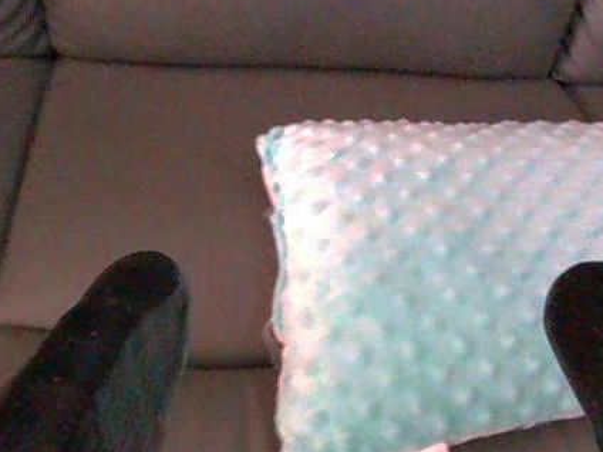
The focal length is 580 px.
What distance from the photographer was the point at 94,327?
0.07 m

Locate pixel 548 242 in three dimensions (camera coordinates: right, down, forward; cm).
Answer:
(14.7, 1.0, 33.3)

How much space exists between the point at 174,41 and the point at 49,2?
0.386 feet

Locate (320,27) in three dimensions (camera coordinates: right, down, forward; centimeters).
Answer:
(1.9, -18.7, 54.9)

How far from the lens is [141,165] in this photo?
481mm

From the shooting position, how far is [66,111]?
520 mm

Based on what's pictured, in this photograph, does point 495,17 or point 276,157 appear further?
point 495,17

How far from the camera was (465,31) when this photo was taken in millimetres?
572

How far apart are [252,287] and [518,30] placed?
0.40 metres

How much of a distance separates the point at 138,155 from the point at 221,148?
0.223 feet

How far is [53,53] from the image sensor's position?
575 mm

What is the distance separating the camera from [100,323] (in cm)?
7.6

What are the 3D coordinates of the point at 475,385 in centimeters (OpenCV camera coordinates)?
(9.4, 8.7, 30.2)

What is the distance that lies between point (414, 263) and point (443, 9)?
34.0 cm

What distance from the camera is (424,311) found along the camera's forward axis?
30.5 cm

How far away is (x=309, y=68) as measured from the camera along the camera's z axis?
0.58 m

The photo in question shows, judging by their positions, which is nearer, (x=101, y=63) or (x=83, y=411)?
(x=83, y=411)

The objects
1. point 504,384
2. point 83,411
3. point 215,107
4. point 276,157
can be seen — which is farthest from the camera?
point 215,107

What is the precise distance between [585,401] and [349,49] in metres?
0.52

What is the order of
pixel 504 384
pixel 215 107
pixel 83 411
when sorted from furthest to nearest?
pixel 215 107
pixel 504 384
pixel 83 411

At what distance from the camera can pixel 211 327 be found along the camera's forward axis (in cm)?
39.3

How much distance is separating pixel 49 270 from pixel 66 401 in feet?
1.26
